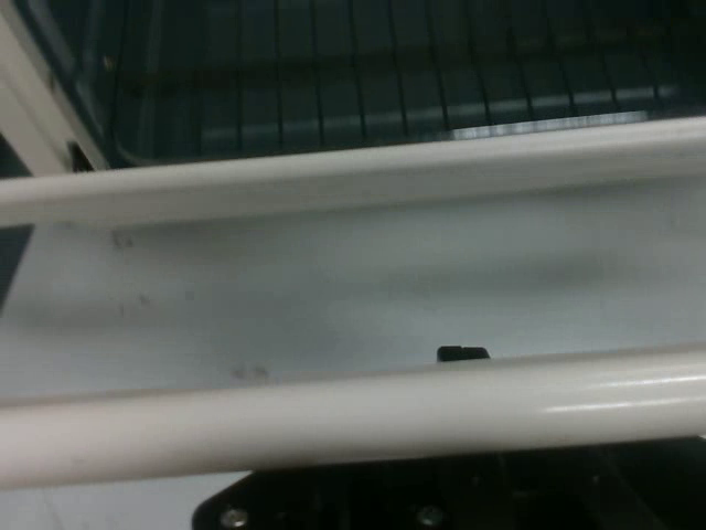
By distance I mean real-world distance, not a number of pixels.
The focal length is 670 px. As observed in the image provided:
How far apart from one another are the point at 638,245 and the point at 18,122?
1.082ft

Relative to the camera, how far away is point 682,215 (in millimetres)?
394

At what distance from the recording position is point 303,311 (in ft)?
1.249

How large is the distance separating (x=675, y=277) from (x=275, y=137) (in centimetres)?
25.0

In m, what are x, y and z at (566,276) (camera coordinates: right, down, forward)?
(0.121, 0.007, 0.381)

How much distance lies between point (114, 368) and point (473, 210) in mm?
228

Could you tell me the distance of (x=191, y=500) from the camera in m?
0.334

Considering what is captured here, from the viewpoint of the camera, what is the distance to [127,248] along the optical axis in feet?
1.340

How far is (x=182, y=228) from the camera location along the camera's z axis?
413mm

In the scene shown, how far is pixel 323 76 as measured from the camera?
44.7 centimetres

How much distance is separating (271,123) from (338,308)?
0.132 metres

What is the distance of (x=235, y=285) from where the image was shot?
391 millimetres

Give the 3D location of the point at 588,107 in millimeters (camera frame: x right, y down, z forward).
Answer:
(147, -98, 422)

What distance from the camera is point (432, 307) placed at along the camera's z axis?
37.7 centimetres

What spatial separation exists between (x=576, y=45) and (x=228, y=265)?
27.1 centimetres

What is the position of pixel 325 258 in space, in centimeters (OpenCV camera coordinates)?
(-1.7, -0.3, 39.6)

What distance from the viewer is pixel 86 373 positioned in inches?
14.64

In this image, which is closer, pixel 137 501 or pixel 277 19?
pixel 137 501

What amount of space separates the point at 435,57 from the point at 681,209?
0.183 metres
